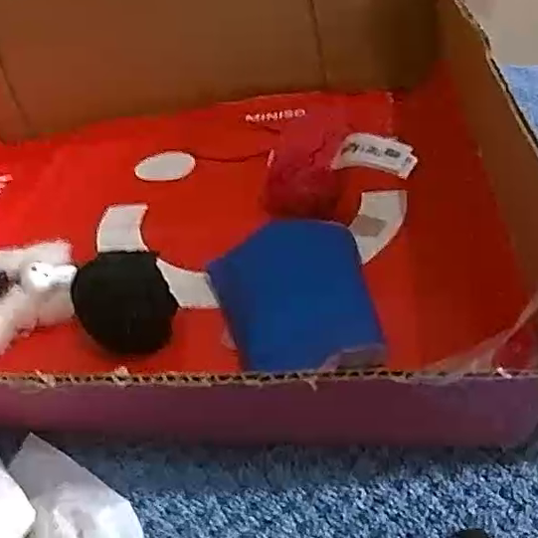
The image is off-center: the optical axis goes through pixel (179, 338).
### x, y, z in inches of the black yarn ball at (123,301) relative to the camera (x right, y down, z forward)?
(-0.7, -0.7, 7.4)

